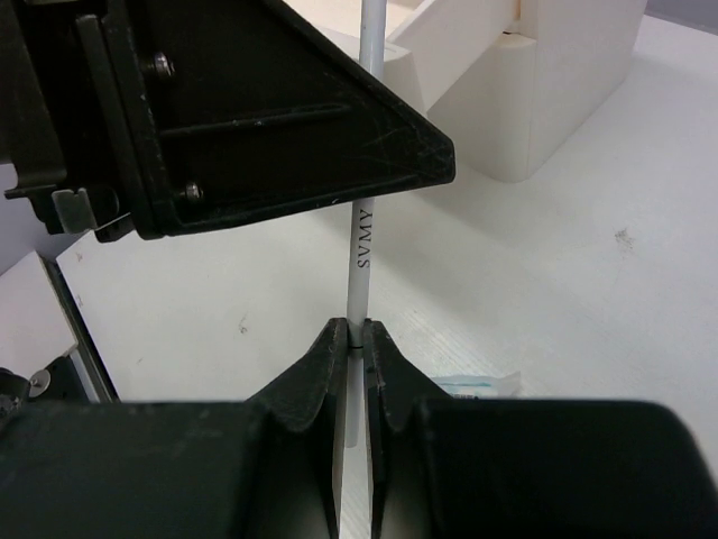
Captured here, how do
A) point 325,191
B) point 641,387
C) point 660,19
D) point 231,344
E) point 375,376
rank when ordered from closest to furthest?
point 375,376 → point 325,191 → point 641,387 → point 231,344 → point 660,19

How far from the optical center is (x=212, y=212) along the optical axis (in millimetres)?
110

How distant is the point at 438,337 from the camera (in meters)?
0.377

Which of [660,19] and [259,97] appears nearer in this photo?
[259,97]

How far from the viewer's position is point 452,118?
0.415 meters

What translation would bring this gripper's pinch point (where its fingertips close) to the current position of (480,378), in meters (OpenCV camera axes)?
(0.099, 0.067, 0.200)

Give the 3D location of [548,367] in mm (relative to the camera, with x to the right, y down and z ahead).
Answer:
(150, 78, 341)

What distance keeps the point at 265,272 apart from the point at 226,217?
357 millimetres

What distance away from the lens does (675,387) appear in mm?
311

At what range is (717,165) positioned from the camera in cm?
38.3

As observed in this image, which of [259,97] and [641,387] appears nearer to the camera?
[259,97]

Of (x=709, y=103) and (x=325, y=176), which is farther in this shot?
(x=709, y=103)

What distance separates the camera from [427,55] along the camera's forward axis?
0.245 metres

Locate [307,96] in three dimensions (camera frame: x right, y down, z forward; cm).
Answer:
(-1.2, -4.3, 10.9)

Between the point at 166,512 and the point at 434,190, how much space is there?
0.444 m

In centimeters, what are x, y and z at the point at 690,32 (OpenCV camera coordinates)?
(35.4, -24.9, 46.2)

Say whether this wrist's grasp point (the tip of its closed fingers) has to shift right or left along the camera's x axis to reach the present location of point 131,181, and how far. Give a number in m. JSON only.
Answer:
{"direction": "left", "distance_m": 0.050}

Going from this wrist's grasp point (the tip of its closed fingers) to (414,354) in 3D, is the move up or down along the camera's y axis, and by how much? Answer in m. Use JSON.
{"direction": "down", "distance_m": 0.053}

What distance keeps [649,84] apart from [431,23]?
337mm

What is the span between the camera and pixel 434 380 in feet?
1.170

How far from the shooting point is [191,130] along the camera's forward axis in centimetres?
10.3

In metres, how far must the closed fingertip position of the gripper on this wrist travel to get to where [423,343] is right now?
0.240

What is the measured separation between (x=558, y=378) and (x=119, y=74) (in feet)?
1.121

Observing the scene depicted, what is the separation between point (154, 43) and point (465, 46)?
22.3 cm

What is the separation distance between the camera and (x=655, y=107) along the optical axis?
429mm

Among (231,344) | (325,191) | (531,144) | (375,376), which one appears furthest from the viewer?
(231,344)

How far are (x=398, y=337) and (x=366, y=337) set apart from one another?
0.263 meters
